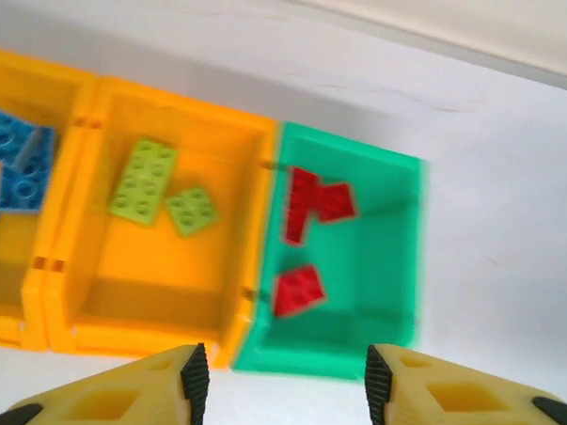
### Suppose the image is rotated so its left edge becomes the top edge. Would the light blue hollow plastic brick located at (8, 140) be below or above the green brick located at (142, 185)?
above

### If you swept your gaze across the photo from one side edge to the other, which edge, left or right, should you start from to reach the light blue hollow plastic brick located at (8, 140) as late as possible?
right

